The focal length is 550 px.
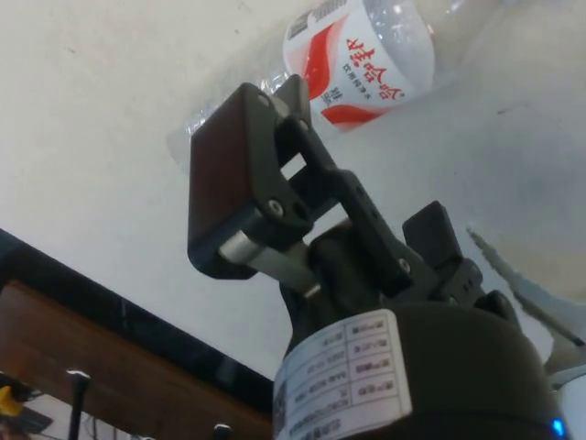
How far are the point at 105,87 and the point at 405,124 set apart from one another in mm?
210

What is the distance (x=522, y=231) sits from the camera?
0.39 m

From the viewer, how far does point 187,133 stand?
326 millimetres

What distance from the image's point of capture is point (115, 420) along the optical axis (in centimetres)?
107.8

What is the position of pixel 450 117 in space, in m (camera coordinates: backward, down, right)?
(-0.341, -0.068, 0.095)

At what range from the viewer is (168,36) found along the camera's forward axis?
0.35m

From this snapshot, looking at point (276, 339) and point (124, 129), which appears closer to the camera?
point (124, 129)

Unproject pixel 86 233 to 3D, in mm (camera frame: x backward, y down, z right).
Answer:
(-543, 4, -202)

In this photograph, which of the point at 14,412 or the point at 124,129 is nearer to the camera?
the point at 124,129

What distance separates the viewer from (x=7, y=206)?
1.782ft

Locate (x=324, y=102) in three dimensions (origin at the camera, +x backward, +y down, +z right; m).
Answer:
(-0.278, -0.063, 0.015)

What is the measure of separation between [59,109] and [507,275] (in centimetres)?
36.2

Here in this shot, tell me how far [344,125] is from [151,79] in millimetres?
160

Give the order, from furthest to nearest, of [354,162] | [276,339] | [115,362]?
[115,362] > [276,339] > [354,162]

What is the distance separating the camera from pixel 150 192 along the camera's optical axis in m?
0.47

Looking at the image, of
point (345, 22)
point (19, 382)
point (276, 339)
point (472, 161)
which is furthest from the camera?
point (19, 382)

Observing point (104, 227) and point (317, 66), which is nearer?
point (317, 66)

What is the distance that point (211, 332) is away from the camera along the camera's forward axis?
631mm

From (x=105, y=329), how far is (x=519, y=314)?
57.0 cm

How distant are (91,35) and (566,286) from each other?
364 mm

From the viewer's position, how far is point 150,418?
1014mm

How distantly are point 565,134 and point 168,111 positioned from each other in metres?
0.26

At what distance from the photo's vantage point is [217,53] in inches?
13.78
